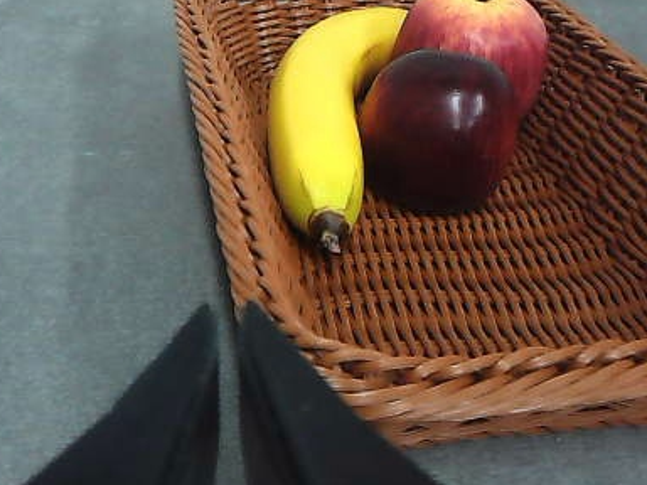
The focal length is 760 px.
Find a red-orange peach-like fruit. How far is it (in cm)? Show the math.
Position in the image: (472, 26)
Edge pixels: (415, 3), (545, 72)
Span in pixels = √((545 - 415)² + (72 - 3)²) = 147 px
Physical span ≈ 6.8 cm
Distance from the camera = focal length · physical span / span in pixels = 760 · 6.8 / 147 = 35.2 cm
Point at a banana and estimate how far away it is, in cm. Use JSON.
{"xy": [317, 117], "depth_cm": 32.7}
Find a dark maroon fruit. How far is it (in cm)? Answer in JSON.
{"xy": [437, 127], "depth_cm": 30.6}
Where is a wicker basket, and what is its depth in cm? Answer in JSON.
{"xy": [624, 361], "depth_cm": 21.0}
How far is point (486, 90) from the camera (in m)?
0.306
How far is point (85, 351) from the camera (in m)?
0.278
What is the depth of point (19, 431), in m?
0.249
